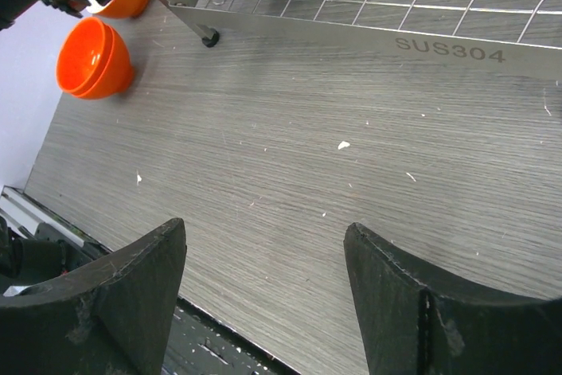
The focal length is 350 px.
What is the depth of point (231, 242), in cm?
34.3
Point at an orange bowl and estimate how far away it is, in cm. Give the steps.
Pixel: (86, 48)
Edges: (64, 91), (102, 22)
Size in pixels = √((102 - 64)² + (91 - 22)²) = 79 px
Actual size ≈ 11.0 cm
Depth = focal length × actual size / size in pixels = 350 × 11.0 / 79 = 48.7 cm
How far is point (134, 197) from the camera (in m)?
0.45
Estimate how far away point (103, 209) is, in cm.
47.6
